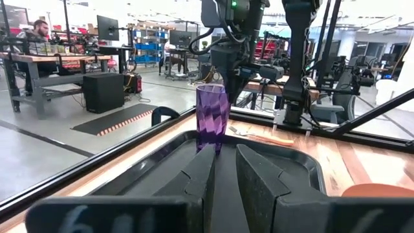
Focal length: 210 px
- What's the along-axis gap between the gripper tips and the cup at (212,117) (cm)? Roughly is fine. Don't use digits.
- thirty-six centimetres
